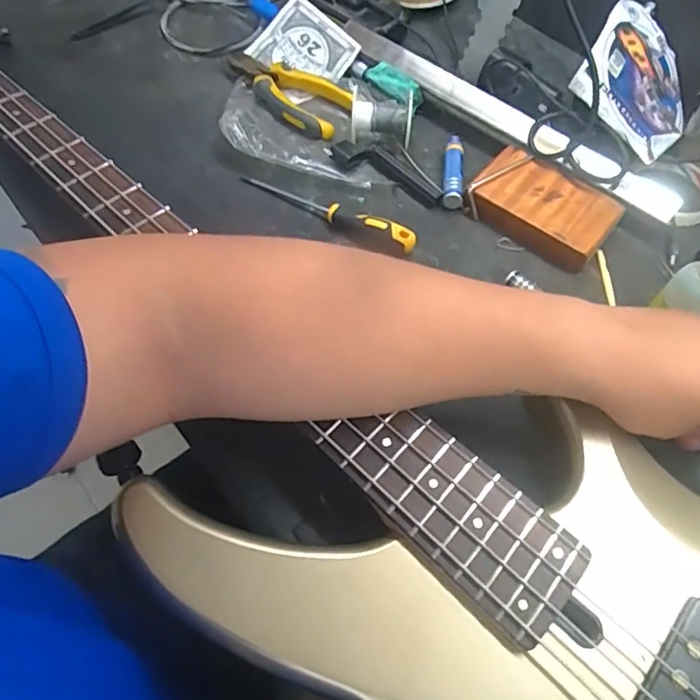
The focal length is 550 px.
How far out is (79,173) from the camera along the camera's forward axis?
1.456 feet

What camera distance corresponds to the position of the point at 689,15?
1.717ft

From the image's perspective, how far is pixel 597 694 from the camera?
277 millimetres

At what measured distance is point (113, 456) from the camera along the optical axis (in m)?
0.358

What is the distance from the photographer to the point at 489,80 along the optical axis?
538 mm

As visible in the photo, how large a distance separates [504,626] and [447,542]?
0.161 feet

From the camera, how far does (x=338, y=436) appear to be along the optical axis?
1.090 feet

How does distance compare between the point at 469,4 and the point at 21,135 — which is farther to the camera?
the point at 469,4

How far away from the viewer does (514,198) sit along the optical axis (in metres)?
0.471

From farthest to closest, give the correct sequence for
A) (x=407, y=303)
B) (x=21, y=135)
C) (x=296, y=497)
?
(x=21, y=135)
(x=296, y=497)
(x=407, y=303)

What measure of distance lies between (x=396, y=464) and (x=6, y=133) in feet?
1.339

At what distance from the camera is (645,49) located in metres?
0.503

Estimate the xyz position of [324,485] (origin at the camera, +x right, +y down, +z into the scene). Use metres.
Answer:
(-0.015, 0.089, 0.371)

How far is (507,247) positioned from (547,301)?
16.8 cm

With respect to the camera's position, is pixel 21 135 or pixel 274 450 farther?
pixel 21 135

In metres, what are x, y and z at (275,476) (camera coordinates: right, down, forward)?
(-0.049, 0.085, 0.384)

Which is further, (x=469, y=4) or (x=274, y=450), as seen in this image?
(x=469, y=4)

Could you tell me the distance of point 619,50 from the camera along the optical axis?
19.09 inches

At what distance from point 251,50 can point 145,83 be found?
0.388 ft

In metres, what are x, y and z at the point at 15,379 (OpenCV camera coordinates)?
(-0.139, 0.012, 0.242)

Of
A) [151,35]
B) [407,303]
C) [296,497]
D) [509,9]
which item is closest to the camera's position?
[407,303]

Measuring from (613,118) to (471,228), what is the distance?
0.166 meters

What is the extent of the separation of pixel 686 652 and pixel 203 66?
2.155 ft
